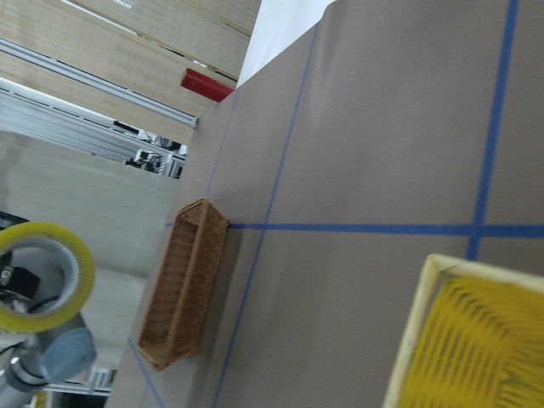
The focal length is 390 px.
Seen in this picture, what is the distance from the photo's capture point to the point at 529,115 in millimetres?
312

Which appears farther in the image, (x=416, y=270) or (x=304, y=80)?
(x=304, y=80)

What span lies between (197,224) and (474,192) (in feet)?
2.418

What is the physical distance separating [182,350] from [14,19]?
62.73 inches

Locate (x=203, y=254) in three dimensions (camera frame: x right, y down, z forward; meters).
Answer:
(-0.136, 0.103, 0.775)

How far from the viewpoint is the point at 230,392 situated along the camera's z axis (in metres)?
0.605

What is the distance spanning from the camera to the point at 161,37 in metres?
1.774

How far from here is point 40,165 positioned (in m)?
1.748

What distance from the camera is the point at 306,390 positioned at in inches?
17.71

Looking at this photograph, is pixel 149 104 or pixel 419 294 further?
pixel 149 104

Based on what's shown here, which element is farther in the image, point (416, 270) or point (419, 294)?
point (416, 270)

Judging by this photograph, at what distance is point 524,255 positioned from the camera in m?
0.284

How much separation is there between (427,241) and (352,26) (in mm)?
397

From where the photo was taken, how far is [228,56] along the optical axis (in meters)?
1.879

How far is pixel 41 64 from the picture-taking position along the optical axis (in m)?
1.241

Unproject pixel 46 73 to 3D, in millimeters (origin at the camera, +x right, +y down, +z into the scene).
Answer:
(-977, -559, 1690)

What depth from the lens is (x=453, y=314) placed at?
0.871 feet

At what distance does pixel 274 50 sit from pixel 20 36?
4.003ft

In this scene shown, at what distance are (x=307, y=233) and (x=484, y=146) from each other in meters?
0.267

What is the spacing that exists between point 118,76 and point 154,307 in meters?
1.239

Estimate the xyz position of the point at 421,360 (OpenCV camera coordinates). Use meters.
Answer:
(0.100, 0.107, 0.264)

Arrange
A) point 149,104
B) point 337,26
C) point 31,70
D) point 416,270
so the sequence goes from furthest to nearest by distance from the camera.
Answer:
point 31,70 > point 149,104 > point 337,26 > point 416,270

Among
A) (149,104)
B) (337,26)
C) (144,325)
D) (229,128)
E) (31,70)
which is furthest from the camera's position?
(31,70)
